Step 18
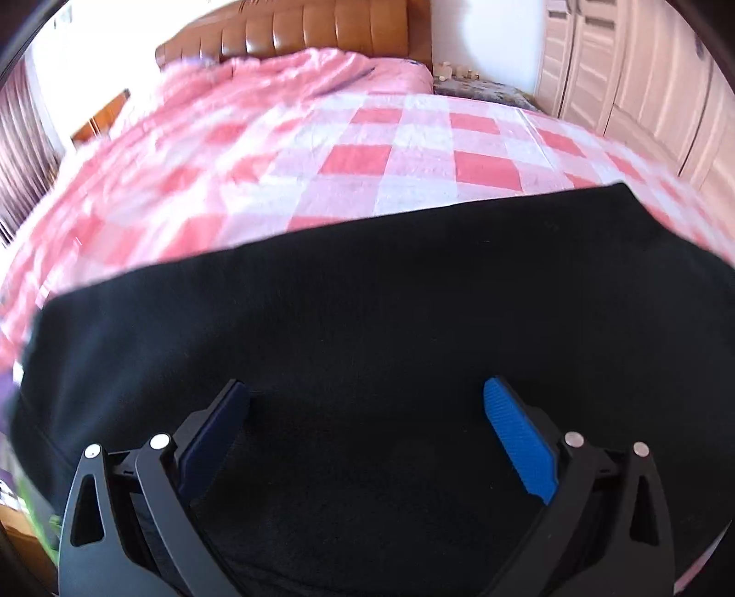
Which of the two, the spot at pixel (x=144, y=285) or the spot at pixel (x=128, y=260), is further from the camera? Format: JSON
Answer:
{"answer": "spot at pixel (x=128, y=260)"}
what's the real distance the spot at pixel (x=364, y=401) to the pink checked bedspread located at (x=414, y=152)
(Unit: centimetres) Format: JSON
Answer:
{"answer_cm": 21.7}
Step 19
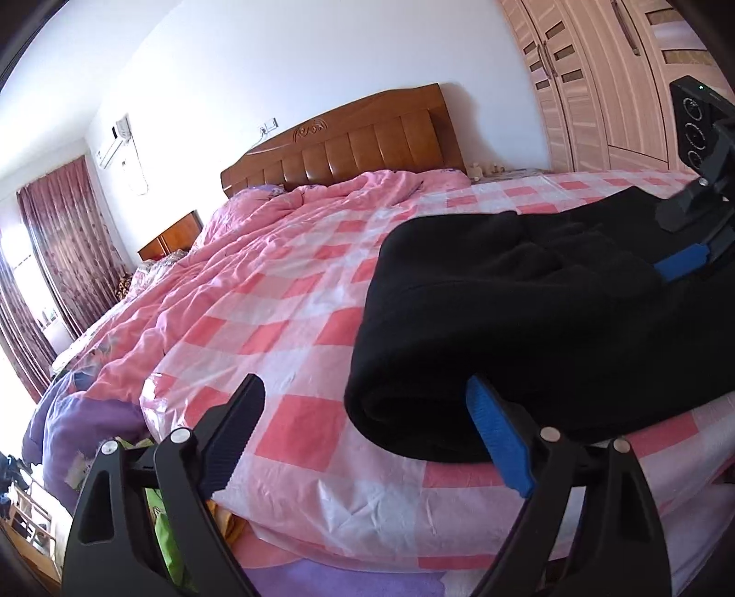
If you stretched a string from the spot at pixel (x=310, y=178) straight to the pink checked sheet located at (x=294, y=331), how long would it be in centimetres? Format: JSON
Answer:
{"answer_cm": 171.8}
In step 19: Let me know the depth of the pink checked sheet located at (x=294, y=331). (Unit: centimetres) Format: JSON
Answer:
{"answer_cm": 29.6}
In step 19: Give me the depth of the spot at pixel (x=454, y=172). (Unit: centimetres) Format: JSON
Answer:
{"answer_cm": 134.3}
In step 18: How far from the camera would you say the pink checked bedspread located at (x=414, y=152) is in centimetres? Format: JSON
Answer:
{"answer_cm": 22.6}
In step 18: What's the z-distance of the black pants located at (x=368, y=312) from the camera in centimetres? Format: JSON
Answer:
{"answer_cm": 12.0}
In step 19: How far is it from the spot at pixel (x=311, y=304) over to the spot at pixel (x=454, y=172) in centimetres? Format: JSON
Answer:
{"answer_cm": 133.7}
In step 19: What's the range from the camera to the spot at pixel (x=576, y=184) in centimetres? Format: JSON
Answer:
{"answer_cm": 38.6}
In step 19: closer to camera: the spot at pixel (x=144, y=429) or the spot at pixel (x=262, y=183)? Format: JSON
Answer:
{"answer": "spot at pixel (x=144, y=429)"}
